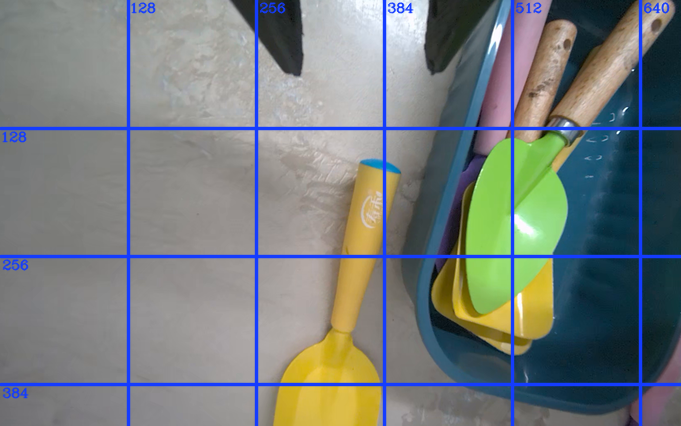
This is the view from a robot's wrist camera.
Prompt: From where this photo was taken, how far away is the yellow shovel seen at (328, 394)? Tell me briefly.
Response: The yellow shovel seen at (328, 394) sits about 19.5 cm away.

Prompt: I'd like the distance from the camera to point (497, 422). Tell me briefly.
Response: Approximately 21.6 cm.

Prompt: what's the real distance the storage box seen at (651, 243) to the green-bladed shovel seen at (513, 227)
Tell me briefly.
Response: Around 9.9 cm, point to point.

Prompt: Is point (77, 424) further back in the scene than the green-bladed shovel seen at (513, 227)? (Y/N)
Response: Y.

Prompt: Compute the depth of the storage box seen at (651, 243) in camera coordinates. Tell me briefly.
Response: Estimated at 16.4 cm.

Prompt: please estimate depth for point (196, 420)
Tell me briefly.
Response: Around 19.8 cm.

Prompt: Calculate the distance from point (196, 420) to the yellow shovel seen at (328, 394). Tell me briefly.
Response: That's roughly 9.0 cm.

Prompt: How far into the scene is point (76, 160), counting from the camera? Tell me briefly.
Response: Approximately 17.7 cm.

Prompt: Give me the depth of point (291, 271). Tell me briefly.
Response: It's about 19.3 cm away.

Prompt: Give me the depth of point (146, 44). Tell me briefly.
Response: 17.4 cm, roughly.

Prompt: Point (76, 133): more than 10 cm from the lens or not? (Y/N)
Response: Y.

